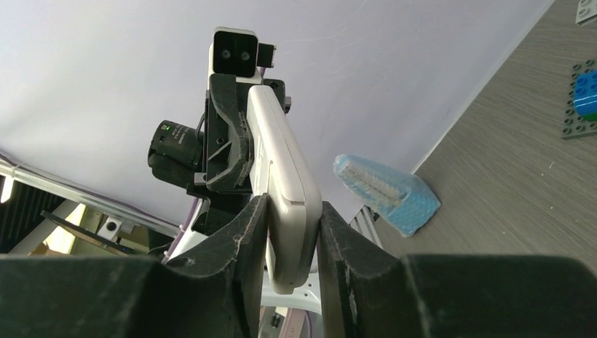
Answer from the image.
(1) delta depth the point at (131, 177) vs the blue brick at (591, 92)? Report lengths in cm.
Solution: 38.2
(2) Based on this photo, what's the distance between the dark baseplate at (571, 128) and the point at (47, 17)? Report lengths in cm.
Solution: 92.2
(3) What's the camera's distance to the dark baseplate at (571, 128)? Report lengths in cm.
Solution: 44.6
